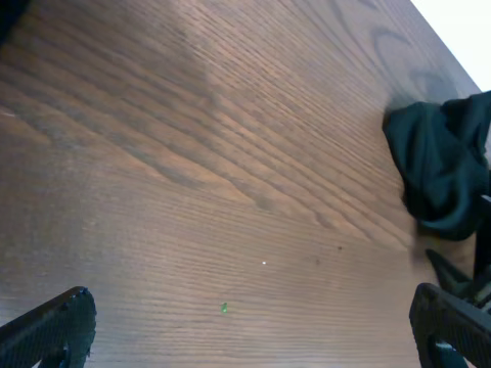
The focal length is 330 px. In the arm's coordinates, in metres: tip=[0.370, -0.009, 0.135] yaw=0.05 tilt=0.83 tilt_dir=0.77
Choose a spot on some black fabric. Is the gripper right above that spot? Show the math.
Black fabric: at (435, 133)
Spot straight below the gripper: (96, 245)
Offset right in the image ≈ 0.413 m
Offset up in the image ≈ 0.123 m
Image right, in the arm's axes = (cos(yaw), sin(yaw)) = (cos(0.05), sin(0.05)) = (0.999, 0.050)
Image up, in the arm's axes = (-sin(yaw), cos(yaw)) = (-0.050, 0.999)
Move = offset right * image right + offset up * image up = 0.413 * (0.999, 0.050) + 0.123 * (-0.050, 0.999) = (0.406, 0.144) m
Goal = tip + move = (0.370, -0.009) + (0.406, 0.144) = (0.776, 0.135) m
Distance to move = sqrt(0.406^2 + 0.144^2) = 0.431 m
Lined up (within 0.02 m)? 0.431 >= 0.02, so no
